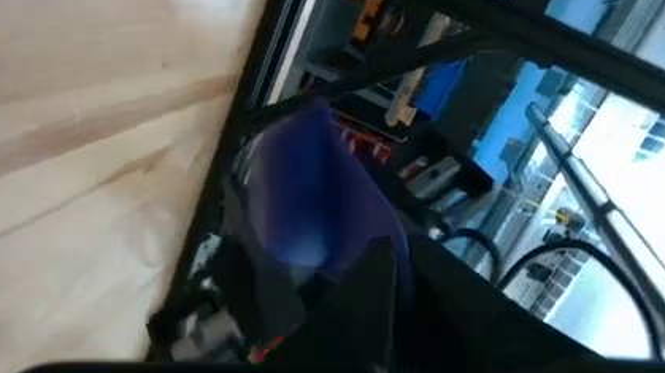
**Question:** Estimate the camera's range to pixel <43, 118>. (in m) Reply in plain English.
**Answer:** Its depth is about 0.30 m.

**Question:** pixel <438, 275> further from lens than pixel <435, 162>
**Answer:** Nope.

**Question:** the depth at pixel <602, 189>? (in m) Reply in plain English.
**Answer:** Close to 3.39 m.

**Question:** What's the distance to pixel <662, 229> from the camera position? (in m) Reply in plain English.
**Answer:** About 3.57 m from the camera.

